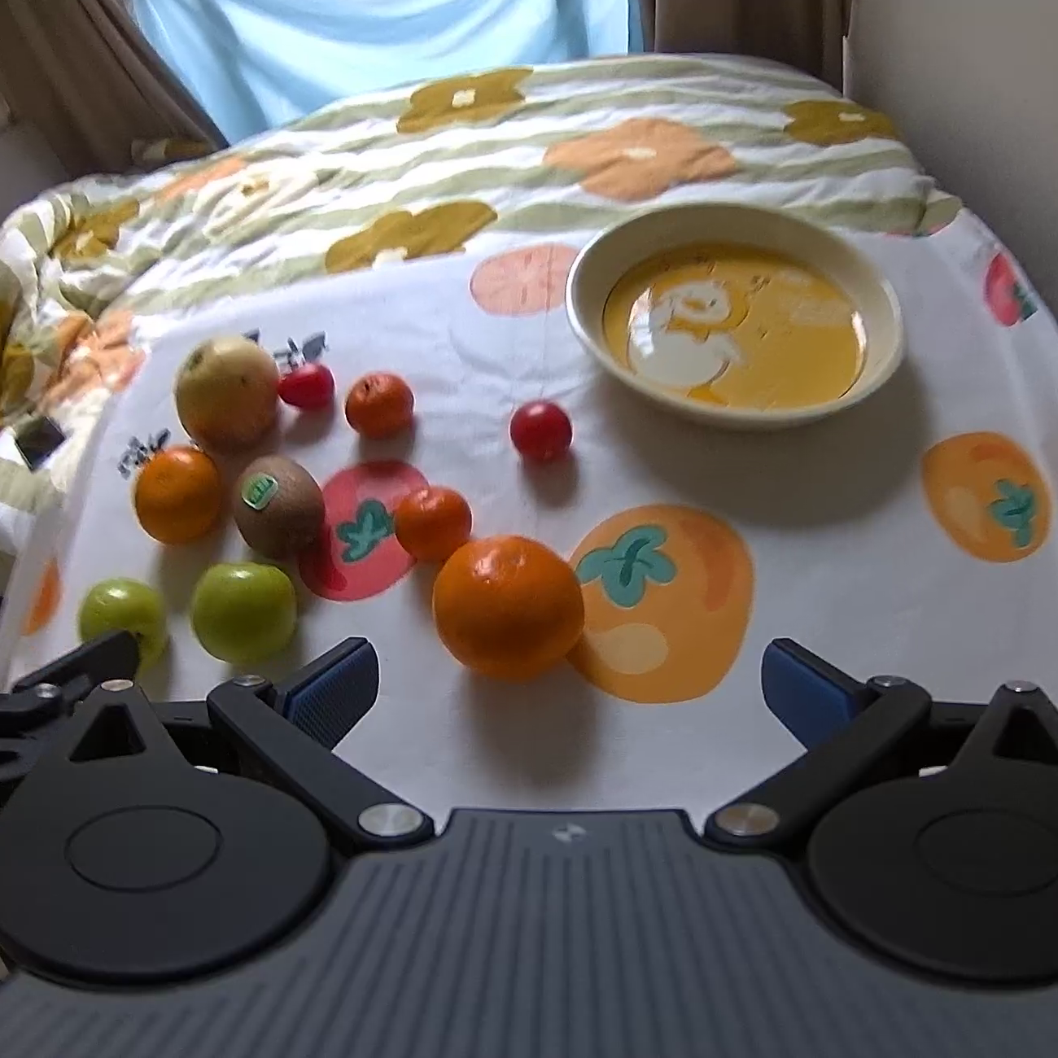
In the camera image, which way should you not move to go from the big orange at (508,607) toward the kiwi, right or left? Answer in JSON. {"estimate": "right"}
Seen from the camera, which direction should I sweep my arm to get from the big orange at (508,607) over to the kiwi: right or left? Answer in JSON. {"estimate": "left"}
